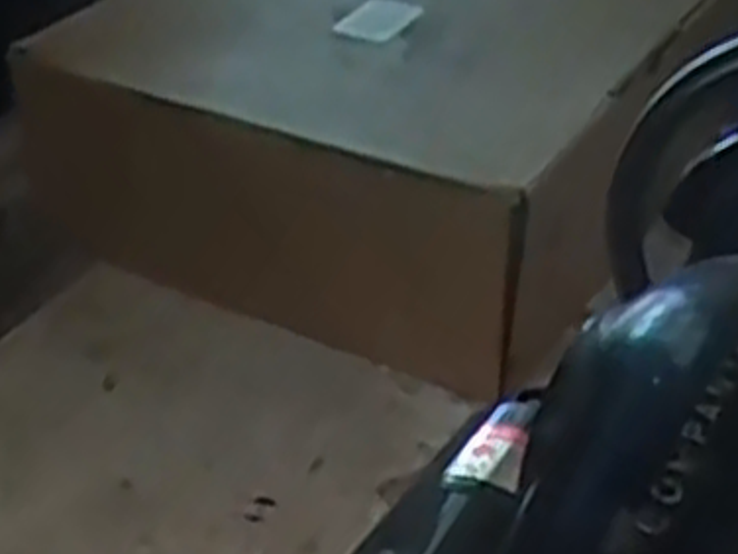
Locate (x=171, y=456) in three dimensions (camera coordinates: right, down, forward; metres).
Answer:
(-0.077, 0.070, 0.513)

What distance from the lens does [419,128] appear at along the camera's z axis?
1.742ft

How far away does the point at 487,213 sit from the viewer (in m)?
0.486

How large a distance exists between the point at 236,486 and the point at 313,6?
0.250 metres

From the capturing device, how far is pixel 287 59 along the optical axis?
586mm

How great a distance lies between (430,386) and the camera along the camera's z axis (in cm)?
54.2

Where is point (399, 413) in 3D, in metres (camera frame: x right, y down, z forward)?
(0.012, 0.055, 0.535)

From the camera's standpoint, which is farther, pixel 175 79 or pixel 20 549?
pixel 175 79

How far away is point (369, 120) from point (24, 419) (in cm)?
18.6

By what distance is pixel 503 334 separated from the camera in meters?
0.512

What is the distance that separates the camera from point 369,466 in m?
0.513

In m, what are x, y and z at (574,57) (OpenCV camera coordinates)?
(0.087, -0.092, 0.563)

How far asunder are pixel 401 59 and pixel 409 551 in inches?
11.94

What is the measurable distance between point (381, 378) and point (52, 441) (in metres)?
0.136

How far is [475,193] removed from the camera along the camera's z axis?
489 mm

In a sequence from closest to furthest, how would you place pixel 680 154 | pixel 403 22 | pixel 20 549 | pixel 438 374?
pixel 680 154
pixel 20 549
pixel 438 374
pixel 403 22

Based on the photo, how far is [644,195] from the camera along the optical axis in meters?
0.387

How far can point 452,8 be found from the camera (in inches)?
24.46

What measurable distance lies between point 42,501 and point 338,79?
0.220m

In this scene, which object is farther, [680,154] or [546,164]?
[546,164]

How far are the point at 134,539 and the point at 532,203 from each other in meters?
0.191

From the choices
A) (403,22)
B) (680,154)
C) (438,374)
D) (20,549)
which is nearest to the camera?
(680,154)

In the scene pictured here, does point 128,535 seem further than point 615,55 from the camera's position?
No
